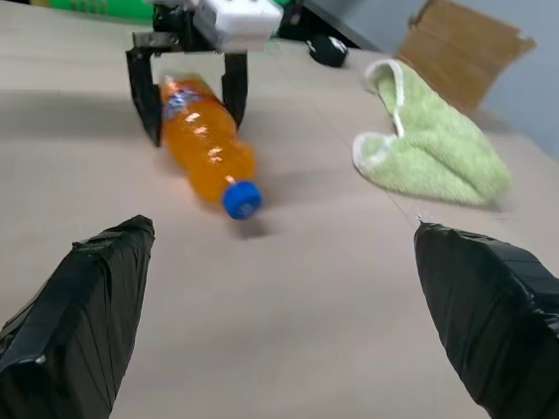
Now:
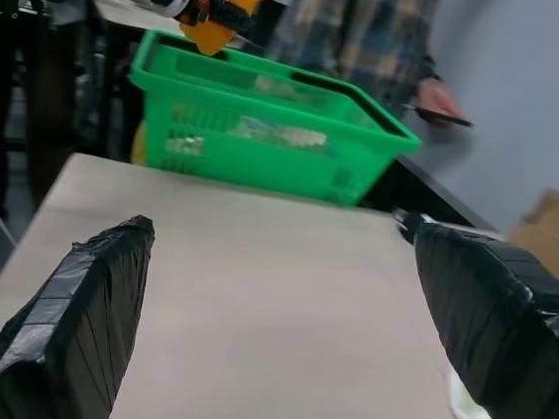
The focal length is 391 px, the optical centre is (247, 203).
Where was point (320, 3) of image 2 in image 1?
out of view
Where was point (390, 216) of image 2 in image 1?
[301, 43]
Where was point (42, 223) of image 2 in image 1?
out of view
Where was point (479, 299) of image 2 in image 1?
on the gripper
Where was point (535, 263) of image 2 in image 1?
on the gripper
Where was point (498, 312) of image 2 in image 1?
on the gripper
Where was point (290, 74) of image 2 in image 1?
out of view
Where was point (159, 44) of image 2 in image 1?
out of view
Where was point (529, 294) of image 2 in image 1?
on the gripper
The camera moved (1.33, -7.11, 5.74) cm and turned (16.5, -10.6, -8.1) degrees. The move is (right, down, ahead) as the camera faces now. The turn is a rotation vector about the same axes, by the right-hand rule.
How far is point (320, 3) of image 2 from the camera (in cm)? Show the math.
Same point in image 1: out of view, so can't triangulate
Depth ≈ 80.2 cm
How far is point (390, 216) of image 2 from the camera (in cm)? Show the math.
Same point in image 1: (301, 43)
Lens distortion: small
With the camera's turn undone = (301, 43) rotated by (-16.5, 10.6, 8.1) degrees = (385, 173)
Shift in y = 173 − 216 = -43 px
Pixels from centre = 173 − 203 = -30 px
Depth = (focal length × move down − pixels from centre × move ahead) / shift = (391 × (-7.11) − (-30) × 5.74) / (-43) = (-2780.01 − (-172.2)) / (-43) = -2607.81 / (-43) = 60.6 cm
